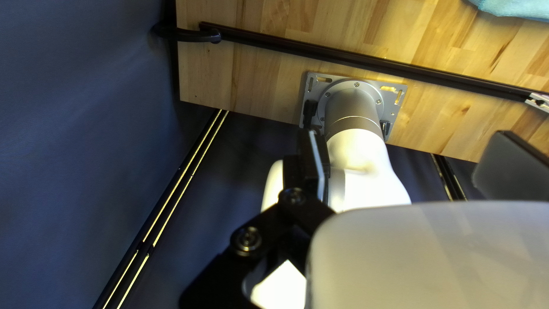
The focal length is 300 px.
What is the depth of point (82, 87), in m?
0.387
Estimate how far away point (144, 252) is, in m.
0.644
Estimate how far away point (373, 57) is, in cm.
52.8
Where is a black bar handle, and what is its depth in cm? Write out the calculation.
Location: (166, 31)
Edges: (152, 28), (221, 38)
Span in the image = sqrt((221 - 152)^2 + (38 - 28)^2) = 70 px
Real span ≈ 12.0 cm
Distance from the camera = focal length * real span / span in the image = 300 * 12.0 / 70 = 51.4 cm
